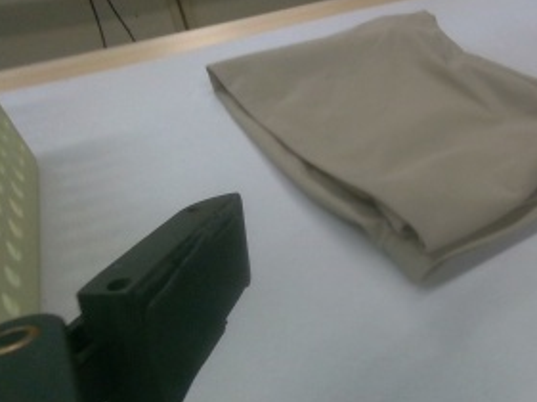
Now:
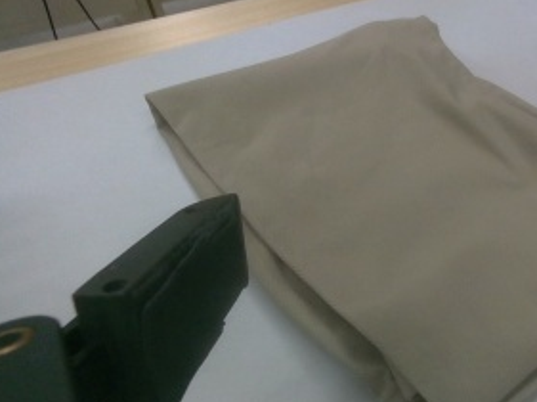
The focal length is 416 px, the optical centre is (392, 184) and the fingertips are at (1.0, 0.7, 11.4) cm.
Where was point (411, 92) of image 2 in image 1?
[412, 61]
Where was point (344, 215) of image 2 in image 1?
[357, 138]
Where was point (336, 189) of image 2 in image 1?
[351, 124]
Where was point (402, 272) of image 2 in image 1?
[398, 168]
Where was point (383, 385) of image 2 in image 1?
[381, 230]
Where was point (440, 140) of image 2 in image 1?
[433, 92]
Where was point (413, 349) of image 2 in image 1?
[403, 201]
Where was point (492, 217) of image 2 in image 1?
[469, 139]
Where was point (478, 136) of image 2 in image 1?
[463, 88]
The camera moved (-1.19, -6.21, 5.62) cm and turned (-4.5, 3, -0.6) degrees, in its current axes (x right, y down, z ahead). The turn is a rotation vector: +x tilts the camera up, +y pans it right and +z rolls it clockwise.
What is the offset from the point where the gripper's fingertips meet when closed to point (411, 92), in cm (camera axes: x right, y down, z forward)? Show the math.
In image 1: (412, 61)
Lens distortion: small
Corrected for the turn = (412, 61) rotated by (4.5, -3, 0.6) degrees = (392, 25)
Parallax in y = 25 - 92 = -67 px
Pixels from centre = 25 - 184 = -159 px
Depth = (focal length × move down - pixels from centre × move ahead) / parallax = (416 × (-6.21) - (-159) × 5.62) / (-67) = (-2583.36 - (-893.58)) / (-67) = -1689.78 / (-67) = 25.2 cm
Right of the camera = (x - centre x) × depth / focal length = (411 - 392) × 25.2 / 416 = 1.2 cm
Down from the camera = (y - centre y) × depth / focal length = (92 - 184) × 25.2 / 416 = -5.6 cm
Offset = (right, down, depth) - fingertips = (1.2, -5.6, 25.2) - (1.0, 0.7, 11.4) = (0.2, -6.3, 13.8) cm
Between the fingers? no
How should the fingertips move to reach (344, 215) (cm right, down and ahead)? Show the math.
In image 1: (357, 138)
Lens distortion: small
Corrected for the turn = (357, 138) rotated by (4.5, -3, 0.6) degrees = (335, 104)
Parallax in y = 104 - 215 = -111 px
Pixels from centre = 104 - 184 = -80 px
Depth = (focal length × move down - pixels from centre × move ahead) / parallax = (416 × (-6.21) - (-80) × 5.62) / (-111) = (-2583.36 - (-449.6)) / (-111) = -2133.76 / (-111) = 19.2 cm
Right of the camera = (x - centre x) × depth / focal length = (344 - 392) × 19.2 / 416 = -2.2 cm
Down from the camera = (y - centre y) × depth / focal length = (215 - 184) × 19.2 / 416 = 1.4 cm
Offset = (right, down, depth) - fingertips = (-2.2, 1.4, 19.2) - (1.0, 0.7, 11.4) = (-3.2, 0.7, 7.8) cm
Between the fingers? no
